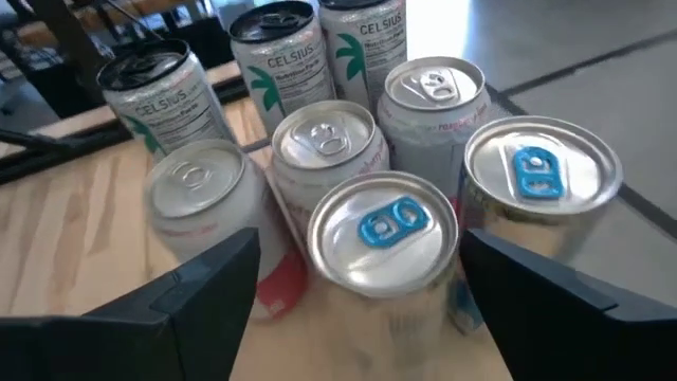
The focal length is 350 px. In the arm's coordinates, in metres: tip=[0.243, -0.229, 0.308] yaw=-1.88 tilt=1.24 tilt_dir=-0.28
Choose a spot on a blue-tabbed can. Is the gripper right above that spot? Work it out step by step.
Blue-tabbed can: pixel (386, 238)
Spot straight below the gripper: (370, 269)
Error right in the picture ~ 0.007 m
Error up in the picture ~ 0.012 m
Picture right, in the arm's axes = (cos(yaw), sin(yaw)) = (cos(-1.88), sin(-1.88)) = (-0.304, -0.953)
Picture up, in the arm's axes = (-sin(yaw), cos(yaw)) = (0.953, -0.304)
Move = error right * picture right + error up * picture up = 0.007 * (-0.304, -0.953) + 0.012 * (0.953, -0.304) = (0.009, -0.010) m
Goal = tip + move = (0.243, -0.229) + (0.009, -0.010) = (0.252, -0.239) m
Distance to move = sqrt(0.009**2 + (-0.010)**2) = 0.013 m
Lined up (within 0.02 m)? 0.013 < 0.02, so yes
